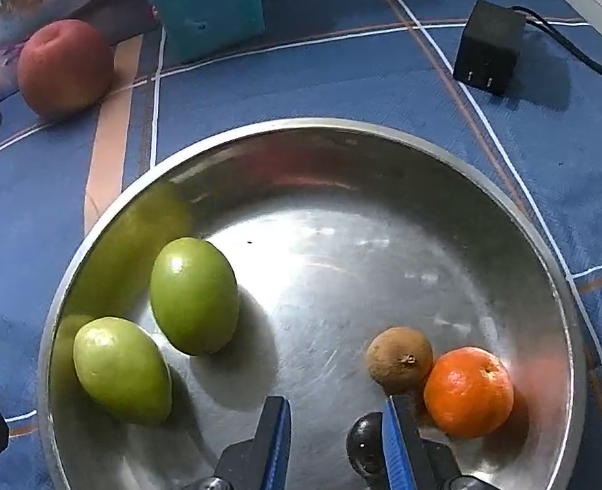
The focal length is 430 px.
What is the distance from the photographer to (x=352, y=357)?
17.5 centimetres

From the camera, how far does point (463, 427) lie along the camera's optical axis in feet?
0.442

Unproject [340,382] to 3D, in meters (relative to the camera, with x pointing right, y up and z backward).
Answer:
(0.017, -0.058, -0.171)

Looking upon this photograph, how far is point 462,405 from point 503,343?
0.046 meters

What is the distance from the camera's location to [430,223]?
0.632 feet

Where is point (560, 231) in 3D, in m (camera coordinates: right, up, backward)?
(0.135, 0.011, -0.192)

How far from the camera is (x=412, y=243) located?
0.196 meters

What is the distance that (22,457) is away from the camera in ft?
0.539

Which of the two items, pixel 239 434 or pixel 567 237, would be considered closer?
pixel 239 434

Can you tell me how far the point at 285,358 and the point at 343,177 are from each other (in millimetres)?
91

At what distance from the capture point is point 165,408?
15.6 centimetres

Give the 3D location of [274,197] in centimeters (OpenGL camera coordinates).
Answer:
(-1.4, 2.4, -21.2)

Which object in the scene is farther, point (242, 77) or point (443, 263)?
point (242, 77)

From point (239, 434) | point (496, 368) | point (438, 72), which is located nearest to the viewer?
point (496, 368)

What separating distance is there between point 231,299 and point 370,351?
6.1 centimetres

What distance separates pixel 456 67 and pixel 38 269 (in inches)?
11.09

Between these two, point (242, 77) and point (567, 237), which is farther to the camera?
point (242, 77)

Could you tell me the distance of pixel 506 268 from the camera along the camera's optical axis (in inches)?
6.62

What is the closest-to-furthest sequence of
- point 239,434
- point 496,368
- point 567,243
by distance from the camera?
point 496,368 → point 239,434 → point 567,243

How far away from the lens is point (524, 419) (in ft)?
0.466

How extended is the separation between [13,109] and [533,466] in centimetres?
44.7

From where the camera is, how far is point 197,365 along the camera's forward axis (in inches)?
7.13

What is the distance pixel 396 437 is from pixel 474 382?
0.191ft
